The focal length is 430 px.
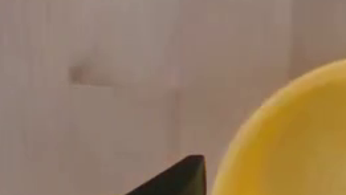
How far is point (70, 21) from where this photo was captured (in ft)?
0.606

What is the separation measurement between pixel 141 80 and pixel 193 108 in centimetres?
2.4

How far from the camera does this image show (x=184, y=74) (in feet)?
0.587

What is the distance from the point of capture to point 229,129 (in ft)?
0.586

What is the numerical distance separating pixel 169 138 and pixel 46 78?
0.054 meters

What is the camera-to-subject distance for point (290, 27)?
0.552ft

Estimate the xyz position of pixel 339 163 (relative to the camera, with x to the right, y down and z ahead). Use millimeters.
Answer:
(69, 28, 171)

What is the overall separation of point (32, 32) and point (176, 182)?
0.392 ft

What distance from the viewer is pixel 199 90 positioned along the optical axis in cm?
17.9

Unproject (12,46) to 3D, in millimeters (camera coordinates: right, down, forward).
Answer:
(-62, -20, 191)

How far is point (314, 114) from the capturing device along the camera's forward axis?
17.0cm

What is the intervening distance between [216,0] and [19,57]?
8.2 centimetres

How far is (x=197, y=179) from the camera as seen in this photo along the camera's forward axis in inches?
3.83

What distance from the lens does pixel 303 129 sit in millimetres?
172

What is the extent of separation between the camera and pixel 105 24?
0.182 meters

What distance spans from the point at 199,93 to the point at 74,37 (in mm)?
54

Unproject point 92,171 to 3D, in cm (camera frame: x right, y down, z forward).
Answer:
(-3.3, 3.1, 19.2)

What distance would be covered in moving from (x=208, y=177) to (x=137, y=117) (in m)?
0.039
